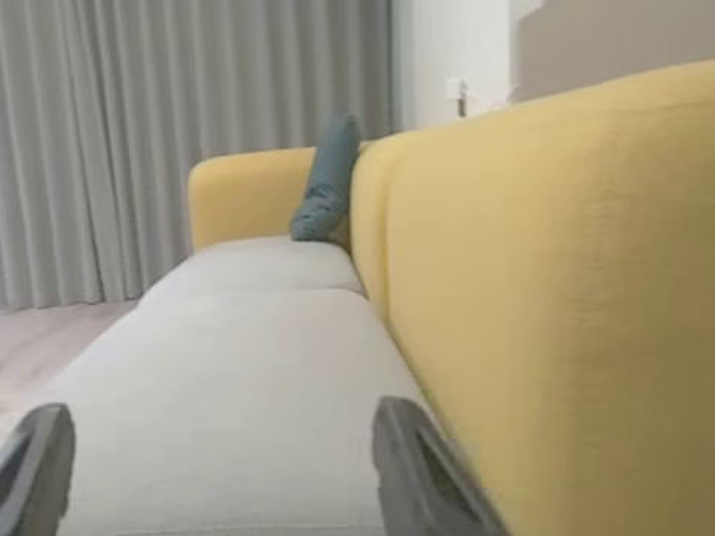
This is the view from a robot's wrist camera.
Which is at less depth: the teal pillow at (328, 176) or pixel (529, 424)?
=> pixel (529, 424)
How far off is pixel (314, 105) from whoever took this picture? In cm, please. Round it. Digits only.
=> 386
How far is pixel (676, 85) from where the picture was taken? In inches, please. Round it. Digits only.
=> 23
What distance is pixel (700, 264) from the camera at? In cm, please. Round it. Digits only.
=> 55
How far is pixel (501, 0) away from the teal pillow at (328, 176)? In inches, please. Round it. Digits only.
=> 32
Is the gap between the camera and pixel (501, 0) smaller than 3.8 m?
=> Yes.
